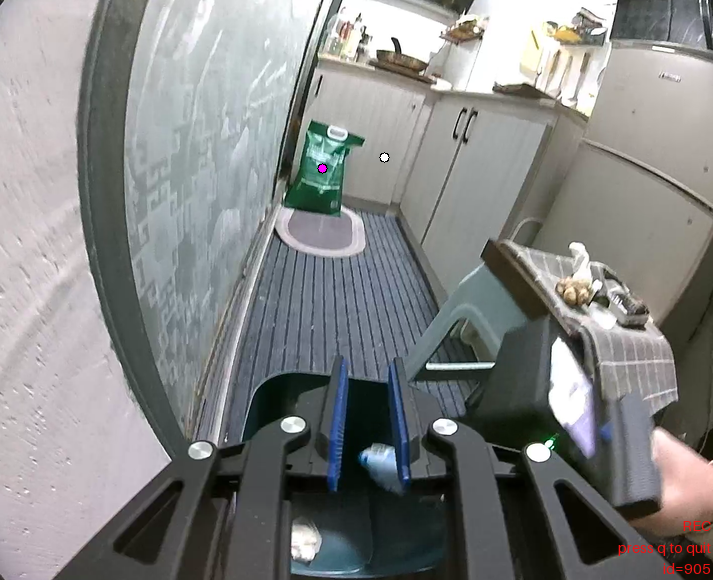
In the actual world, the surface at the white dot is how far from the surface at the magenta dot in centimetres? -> 32.3 cm
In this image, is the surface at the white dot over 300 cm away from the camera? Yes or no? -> no
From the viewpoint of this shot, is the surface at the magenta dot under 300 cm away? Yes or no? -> yes
